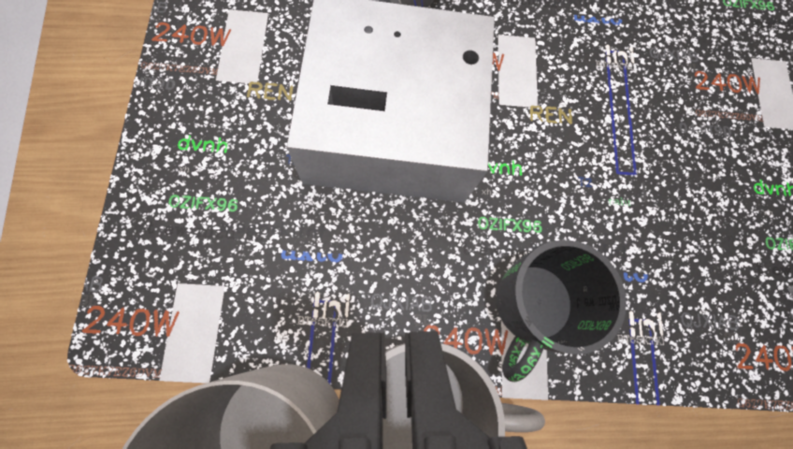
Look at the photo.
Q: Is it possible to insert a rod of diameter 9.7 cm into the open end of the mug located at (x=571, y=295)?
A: No.
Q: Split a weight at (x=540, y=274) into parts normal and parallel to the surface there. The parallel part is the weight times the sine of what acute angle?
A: About 1°.
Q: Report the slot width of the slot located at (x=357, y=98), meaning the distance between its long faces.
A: About 1.6 cm.
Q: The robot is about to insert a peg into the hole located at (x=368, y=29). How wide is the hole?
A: About 0.7 cm.
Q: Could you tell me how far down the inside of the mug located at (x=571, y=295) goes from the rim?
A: About 6.2 cm.
